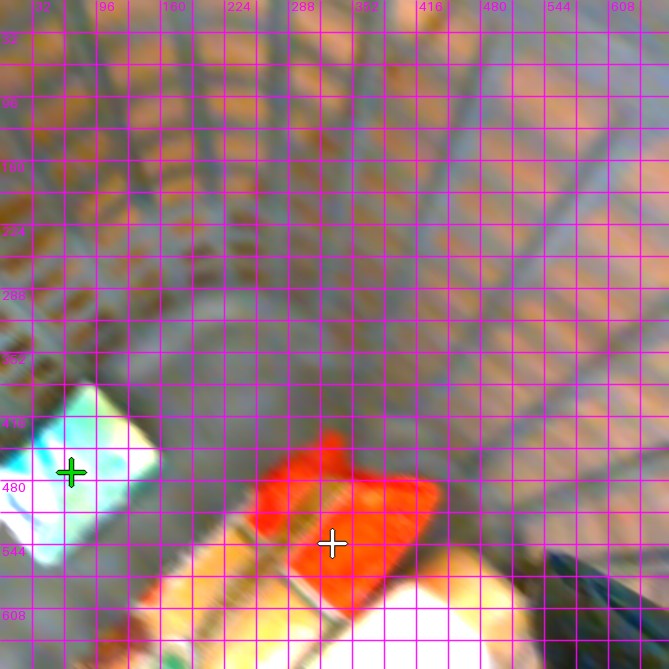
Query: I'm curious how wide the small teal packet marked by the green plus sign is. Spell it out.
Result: Eight centimetres.
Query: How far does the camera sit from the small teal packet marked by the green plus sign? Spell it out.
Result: Thirty-three centimetres.
